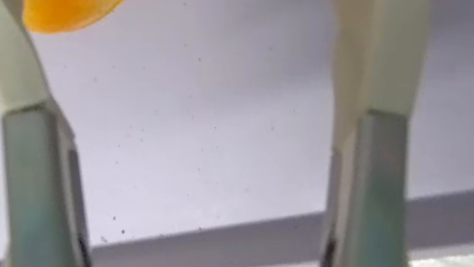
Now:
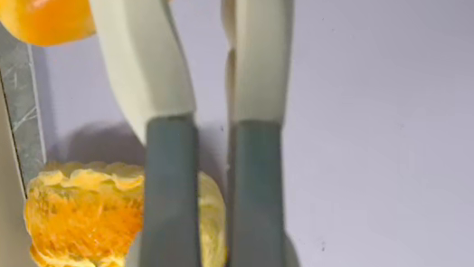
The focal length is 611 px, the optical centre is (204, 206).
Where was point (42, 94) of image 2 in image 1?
out of view
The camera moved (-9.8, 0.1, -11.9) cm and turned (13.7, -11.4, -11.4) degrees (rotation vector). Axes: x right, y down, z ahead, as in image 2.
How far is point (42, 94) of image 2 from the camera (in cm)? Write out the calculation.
Same point in image 1: out of view, so can't triangulate
Depth by eye: about 42.5 cm
